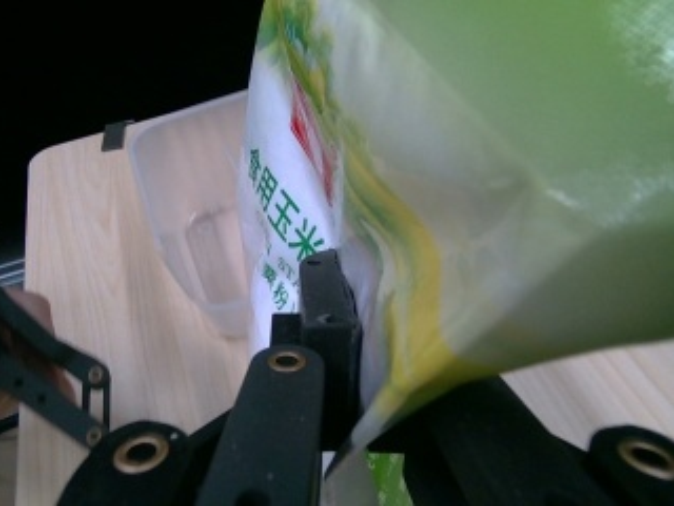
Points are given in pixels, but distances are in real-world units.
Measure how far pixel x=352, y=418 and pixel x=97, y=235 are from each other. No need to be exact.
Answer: Roughly 36 cm in a straight line.
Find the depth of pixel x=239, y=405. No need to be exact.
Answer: It's about 6 cm away.
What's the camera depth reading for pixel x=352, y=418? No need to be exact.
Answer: Looks like 8 cm.
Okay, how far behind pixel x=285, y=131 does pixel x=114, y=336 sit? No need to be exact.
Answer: About 18 cm further away.
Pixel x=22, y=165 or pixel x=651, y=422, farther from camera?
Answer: The more distant is pixel x=22, y=165.
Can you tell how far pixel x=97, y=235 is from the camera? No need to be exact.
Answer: Around 37 cm.
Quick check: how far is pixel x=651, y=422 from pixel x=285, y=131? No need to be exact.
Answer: Just about 27 cm.
